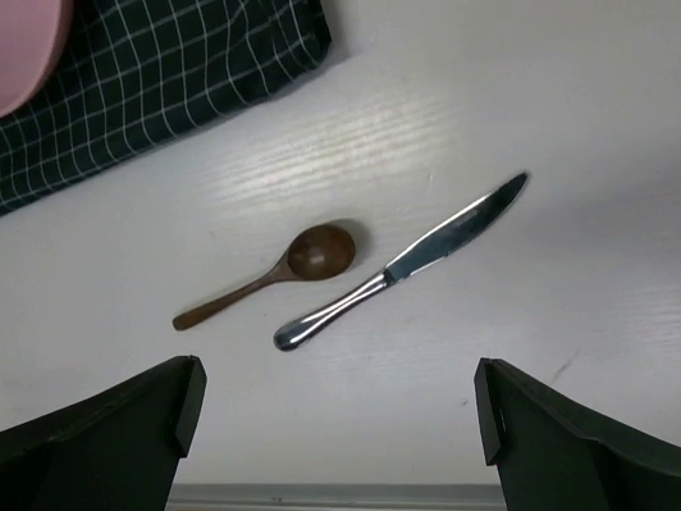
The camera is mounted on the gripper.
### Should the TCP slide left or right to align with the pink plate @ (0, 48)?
left

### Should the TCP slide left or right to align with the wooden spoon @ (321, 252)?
left

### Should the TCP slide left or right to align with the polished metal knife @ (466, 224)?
right

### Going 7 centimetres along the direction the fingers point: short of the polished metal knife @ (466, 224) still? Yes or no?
yes

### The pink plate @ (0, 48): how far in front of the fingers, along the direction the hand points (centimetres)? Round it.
roughly 26 centimetres

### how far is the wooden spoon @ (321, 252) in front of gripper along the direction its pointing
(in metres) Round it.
roughly 0.13 metres

